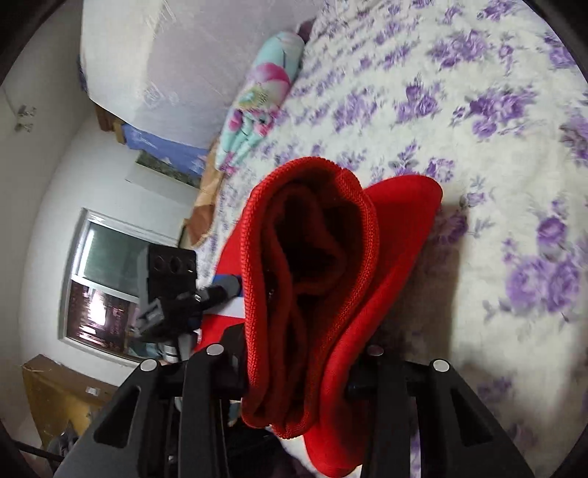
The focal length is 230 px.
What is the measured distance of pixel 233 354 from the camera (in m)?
0.080

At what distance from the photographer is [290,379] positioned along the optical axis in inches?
3.20

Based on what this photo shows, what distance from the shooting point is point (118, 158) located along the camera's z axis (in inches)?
56.21

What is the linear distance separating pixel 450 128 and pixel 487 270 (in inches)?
3.66

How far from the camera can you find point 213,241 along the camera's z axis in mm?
685

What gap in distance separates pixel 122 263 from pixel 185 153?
1109 mm

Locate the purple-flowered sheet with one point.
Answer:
(478, 110)

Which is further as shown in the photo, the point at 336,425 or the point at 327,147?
the point at 327,147

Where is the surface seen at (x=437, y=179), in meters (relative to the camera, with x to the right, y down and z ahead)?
(0.083, -0.041, 0.110)

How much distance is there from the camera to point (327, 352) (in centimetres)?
7.7

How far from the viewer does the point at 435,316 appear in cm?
9.1

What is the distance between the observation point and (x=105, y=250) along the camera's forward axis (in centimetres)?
148.8

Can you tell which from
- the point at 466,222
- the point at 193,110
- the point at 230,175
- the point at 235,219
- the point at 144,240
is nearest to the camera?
the point at 466,222

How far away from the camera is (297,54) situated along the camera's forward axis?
0.494 m

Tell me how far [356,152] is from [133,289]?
82.65 inches

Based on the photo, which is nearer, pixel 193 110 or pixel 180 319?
pixel 180 319

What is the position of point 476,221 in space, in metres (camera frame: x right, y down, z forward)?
(0.088, -0.014, 0.084)

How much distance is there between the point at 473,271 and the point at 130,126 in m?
1.960
